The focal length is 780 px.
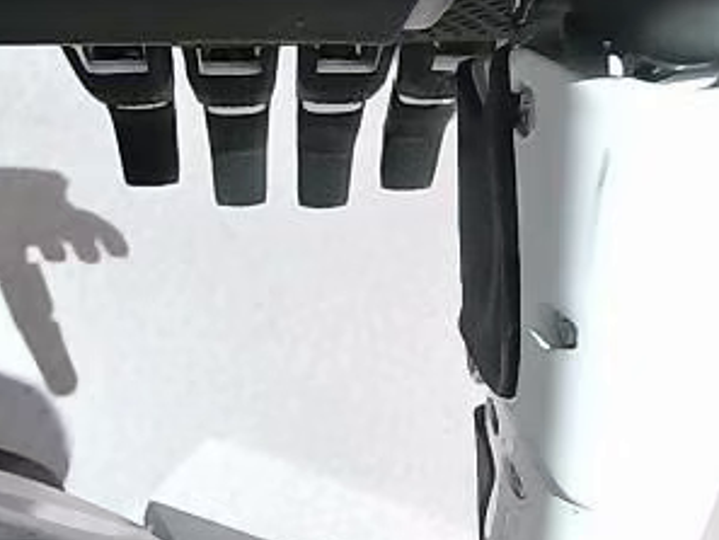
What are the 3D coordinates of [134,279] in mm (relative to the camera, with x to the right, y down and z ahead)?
(-171, 7, 583)

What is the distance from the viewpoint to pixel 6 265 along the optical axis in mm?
530

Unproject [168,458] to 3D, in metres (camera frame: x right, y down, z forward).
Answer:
(-0.146, 0.143, 0.589)

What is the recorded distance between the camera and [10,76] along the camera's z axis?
0.541 m

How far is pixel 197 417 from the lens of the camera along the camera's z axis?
60.5 centimetres

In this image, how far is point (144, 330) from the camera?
1.919 ft

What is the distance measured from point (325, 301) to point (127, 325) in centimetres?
17.6

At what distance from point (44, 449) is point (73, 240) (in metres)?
0.149

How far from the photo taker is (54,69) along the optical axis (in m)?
0.556

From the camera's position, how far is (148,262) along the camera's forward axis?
23.24 inches

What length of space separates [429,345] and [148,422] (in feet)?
0.888

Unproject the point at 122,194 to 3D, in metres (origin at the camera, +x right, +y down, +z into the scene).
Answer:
(-0.180, -0.057, 0.581)

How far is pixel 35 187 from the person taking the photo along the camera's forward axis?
544 mm

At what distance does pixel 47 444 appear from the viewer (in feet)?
1.766

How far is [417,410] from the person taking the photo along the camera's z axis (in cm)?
72.1
